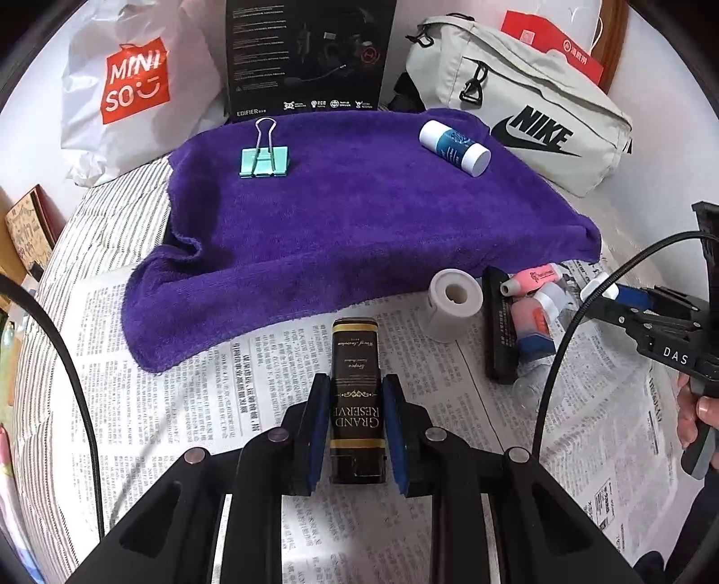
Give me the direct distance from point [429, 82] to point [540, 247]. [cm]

30.2

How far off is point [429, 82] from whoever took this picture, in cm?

28.2

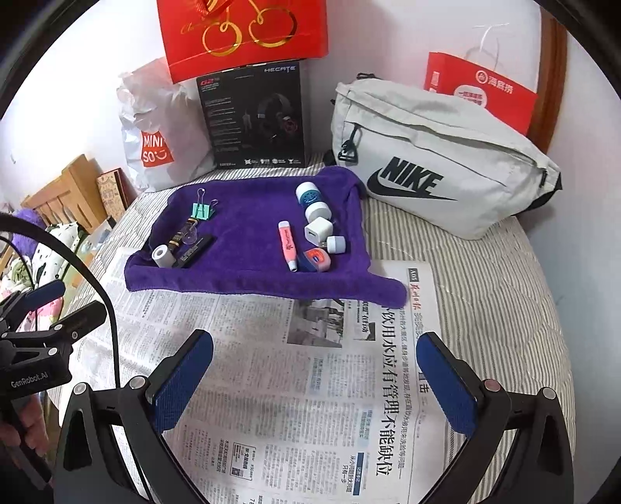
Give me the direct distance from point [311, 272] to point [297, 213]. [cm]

14.7

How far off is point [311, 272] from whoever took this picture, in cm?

26.4

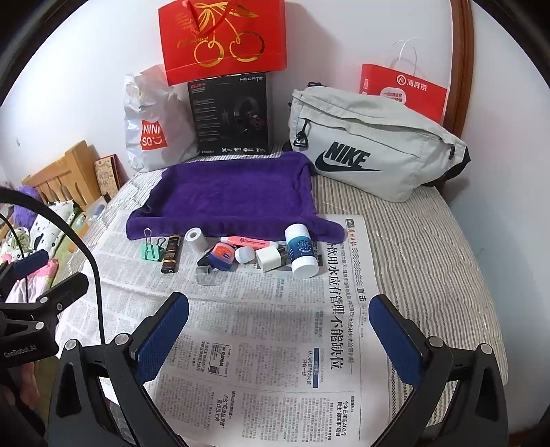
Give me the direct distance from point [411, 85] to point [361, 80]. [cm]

13.9

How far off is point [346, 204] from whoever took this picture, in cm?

40.5

